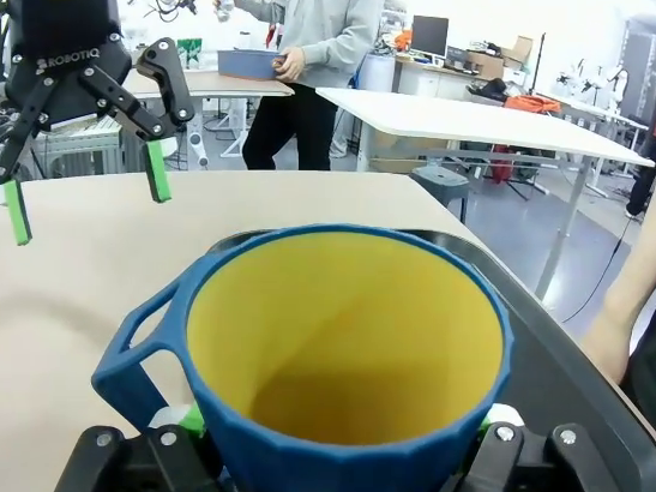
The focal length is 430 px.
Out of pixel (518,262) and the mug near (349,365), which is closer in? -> the mug near (349,365)
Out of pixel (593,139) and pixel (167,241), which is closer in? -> pixel (167,241)
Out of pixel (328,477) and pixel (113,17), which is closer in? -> pixel (328,477)
